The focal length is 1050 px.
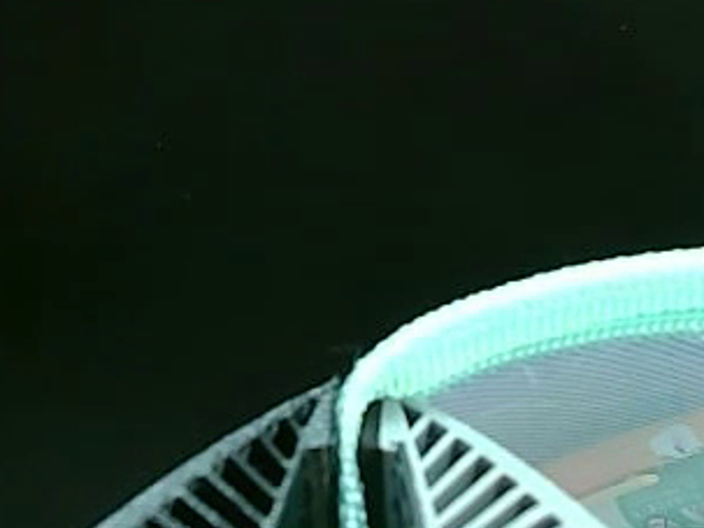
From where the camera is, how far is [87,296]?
335 mm

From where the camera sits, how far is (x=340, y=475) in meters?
0.128

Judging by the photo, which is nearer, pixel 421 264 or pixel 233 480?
pixel 233 480

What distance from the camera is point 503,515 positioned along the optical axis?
105 millimetres

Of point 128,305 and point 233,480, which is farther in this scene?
point 128,305

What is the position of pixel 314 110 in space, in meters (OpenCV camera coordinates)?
(-0.012, -0.050, 0.344)

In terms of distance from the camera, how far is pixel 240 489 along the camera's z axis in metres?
0.116

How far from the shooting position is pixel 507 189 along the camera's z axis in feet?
1.086

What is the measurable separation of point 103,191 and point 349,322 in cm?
9.0

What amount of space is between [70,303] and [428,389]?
216mm

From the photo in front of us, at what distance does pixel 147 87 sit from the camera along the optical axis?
1.154 ft

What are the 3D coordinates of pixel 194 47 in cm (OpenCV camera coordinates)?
(-5.2, -7.2, 35.4)

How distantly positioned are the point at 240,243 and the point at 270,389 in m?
0.047

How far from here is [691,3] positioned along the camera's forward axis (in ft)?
1.123

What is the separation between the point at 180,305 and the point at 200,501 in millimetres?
223

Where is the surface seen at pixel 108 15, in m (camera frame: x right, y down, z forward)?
(-0.081, -0.083, 0.361)

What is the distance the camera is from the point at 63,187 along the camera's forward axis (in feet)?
1.133

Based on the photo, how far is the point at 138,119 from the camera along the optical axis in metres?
0.349

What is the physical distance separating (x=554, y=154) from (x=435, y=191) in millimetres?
40

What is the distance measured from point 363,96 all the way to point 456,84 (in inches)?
1.21

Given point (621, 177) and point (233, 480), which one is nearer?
point (233, 480)
